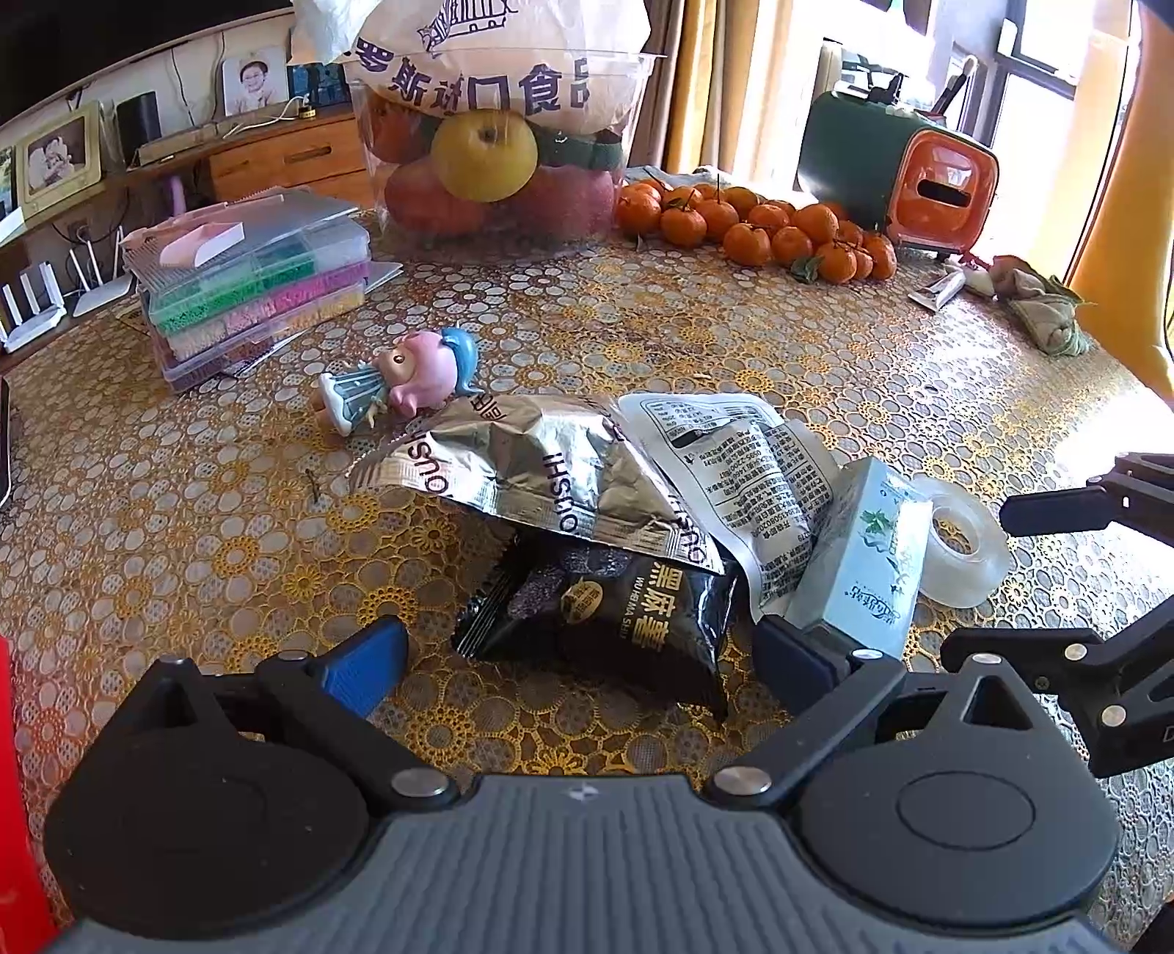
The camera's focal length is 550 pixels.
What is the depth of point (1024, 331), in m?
0.373
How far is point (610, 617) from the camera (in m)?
0.131
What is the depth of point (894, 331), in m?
0.322
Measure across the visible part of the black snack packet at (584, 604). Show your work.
True span ~ 6.6 cm
Endpoints: (486, 580), (723, 640)
Span in pixels = sqrt((723 - 486)**2 + (640 - 580)**2) = 244 px
